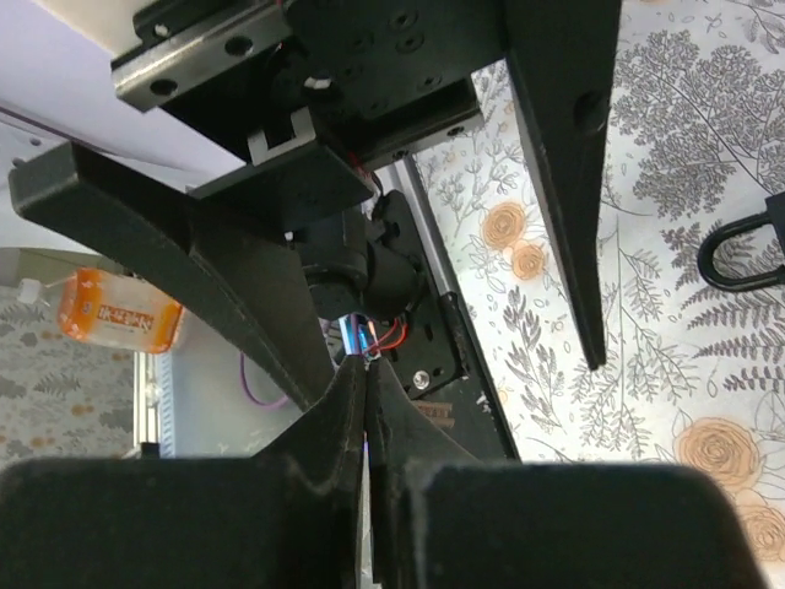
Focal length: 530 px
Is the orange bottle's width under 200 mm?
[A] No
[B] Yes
B

